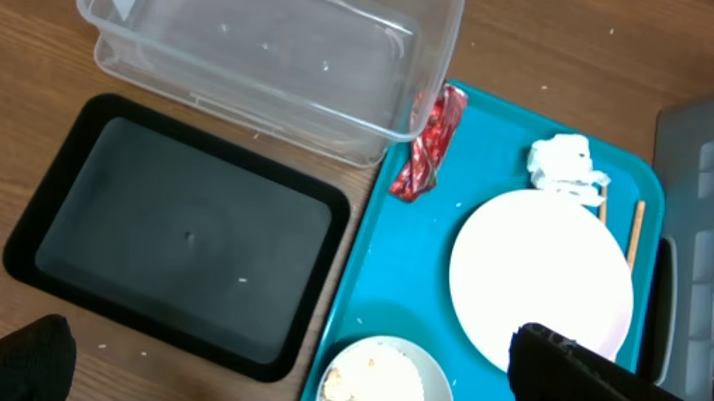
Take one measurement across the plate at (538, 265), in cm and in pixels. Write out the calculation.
True size ~ 18.0 cm
Edges: (451, 287), (626, 268)
Size in pixels = sqrt((626 - 451)**2 + (287 - 268)**2) = 176 px
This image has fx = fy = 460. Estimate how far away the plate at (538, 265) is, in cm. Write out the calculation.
Depth = focal length * true size / size in pixels = 460 * 18.0 / 176 = 47.0 cm
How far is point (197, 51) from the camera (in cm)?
48.5
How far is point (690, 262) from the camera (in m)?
0.443
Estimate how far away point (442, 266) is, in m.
0.462
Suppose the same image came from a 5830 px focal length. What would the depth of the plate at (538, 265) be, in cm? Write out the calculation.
Depth = focal length * true size / size in pixels = 5830 * 18.0 / 176 = 596.2 cm
